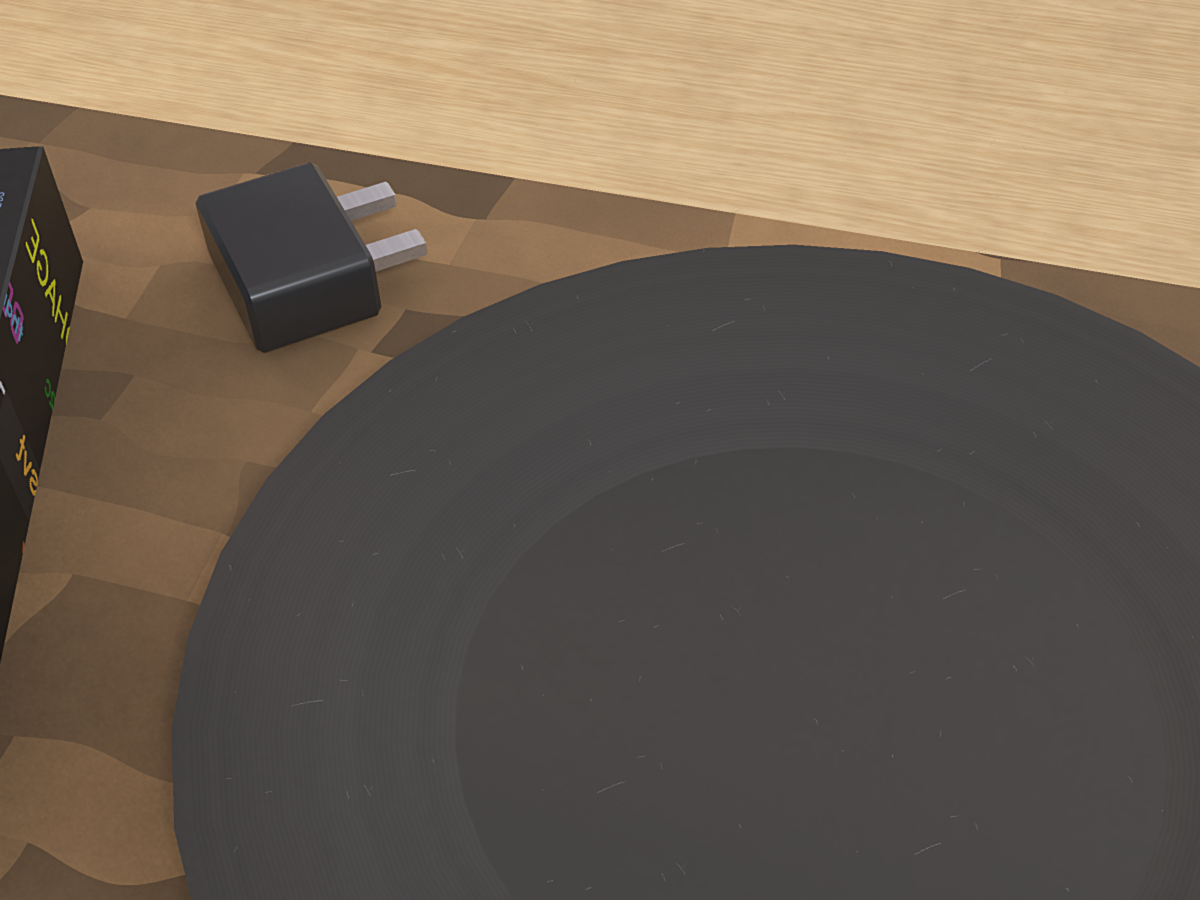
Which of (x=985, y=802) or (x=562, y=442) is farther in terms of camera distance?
(x=562, y=442)

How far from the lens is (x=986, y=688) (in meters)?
0.318

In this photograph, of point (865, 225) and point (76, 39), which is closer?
point (865, 225)

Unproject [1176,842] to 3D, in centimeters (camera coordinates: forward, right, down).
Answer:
(29.3, 10.7, 7.3)

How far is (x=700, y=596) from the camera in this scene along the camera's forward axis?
335mm

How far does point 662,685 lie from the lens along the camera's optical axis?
1.049ft

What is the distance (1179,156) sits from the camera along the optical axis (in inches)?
55.81

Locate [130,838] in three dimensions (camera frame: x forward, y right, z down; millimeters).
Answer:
(304, -91, 75)

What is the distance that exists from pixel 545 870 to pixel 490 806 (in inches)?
0.68

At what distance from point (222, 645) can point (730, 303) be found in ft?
0.478

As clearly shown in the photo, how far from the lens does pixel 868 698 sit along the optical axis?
0.317 m

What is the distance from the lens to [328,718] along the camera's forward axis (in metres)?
0.307

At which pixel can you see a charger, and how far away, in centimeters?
(299,253), 38.7 centimeters

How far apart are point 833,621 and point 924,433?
57 mm

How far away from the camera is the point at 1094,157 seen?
1419 mm

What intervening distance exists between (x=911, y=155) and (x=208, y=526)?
116.9 cm

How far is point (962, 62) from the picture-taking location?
1524 mm

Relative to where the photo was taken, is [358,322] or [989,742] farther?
[358,322]
